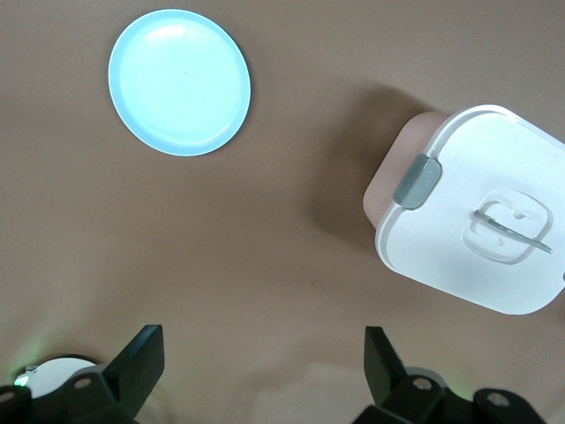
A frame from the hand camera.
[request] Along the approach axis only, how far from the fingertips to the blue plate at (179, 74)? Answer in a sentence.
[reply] Along the gripper's pointing direction, the blue plate at (179, 74) lies ahead of the fingertips by 31.7 centimeters.
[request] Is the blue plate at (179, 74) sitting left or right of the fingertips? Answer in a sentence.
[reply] Aligning the TCP with the blue plate at (179, 74) requires a shift to the left.
